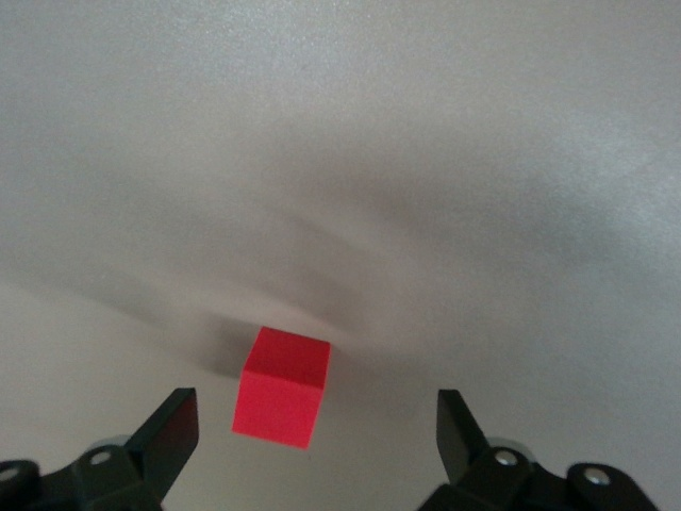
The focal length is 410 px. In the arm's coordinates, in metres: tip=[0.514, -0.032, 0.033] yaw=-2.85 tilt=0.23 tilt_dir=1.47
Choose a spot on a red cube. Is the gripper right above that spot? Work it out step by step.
Red cube: at (282, 382)
Spot straight below the gripper: (317, 416)
Offset right in the picture ≈ -0.013 m
Offset up in the picture ≈ 0.015 m
Picture right, in the arm's axes = (cos(yaw), sin(yaw)) = (cos(-2.85), sin(-2.85)) = (-0.958, -0.287)
Picture up, in the arm's axes = (-sin(yaw), cos(yaw)) = (0.287, -0.958)
Move = offset right · picture right + offset up · picture up = -0.013 · (-0.958, -0.287) + 0.015 · (0.287, -0.958) = (0.017, -0.011) m
New position = tip + move = (0.514, -0.032) + (0.017, -0.011) = (0.531, -0.043) m
Length of the move = √(0.017² + (-0.011)²) = 0.02025 m
Lined up (within 0.02 m)? 0.02025 ≥ 0.02, so no
